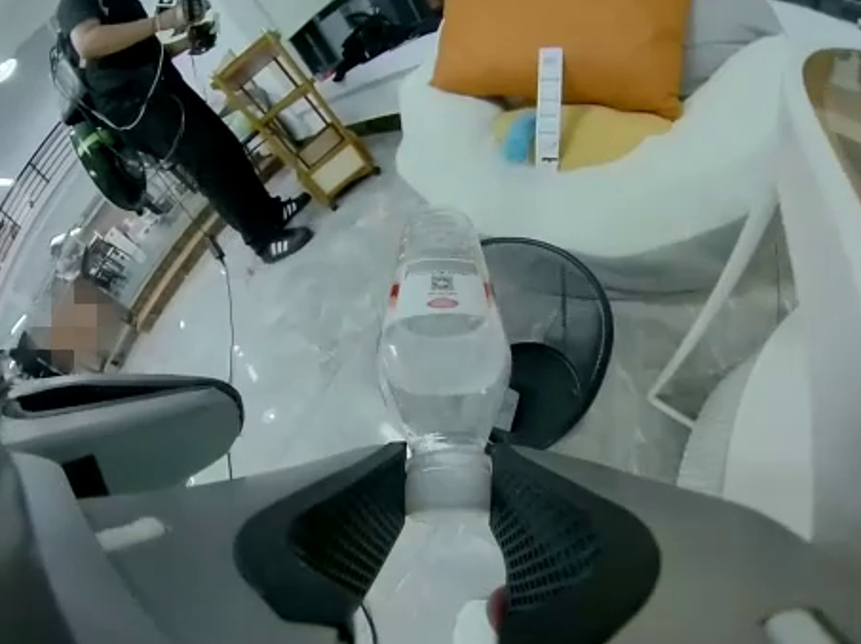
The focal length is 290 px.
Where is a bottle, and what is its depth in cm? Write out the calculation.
Pixel: (443, 354)
Endpoints: (379, 359), (508, 359)
Size in the image = 508 - 379 = 129 px
Actual size ≈ 5.6 cm
Depth = focal length * actual size / size in the image = 290 * 5.6 / 129 = 12.6 cm
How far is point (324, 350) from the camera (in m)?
0.718
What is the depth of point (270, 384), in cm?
73.1
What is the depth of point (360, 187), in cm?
116.8
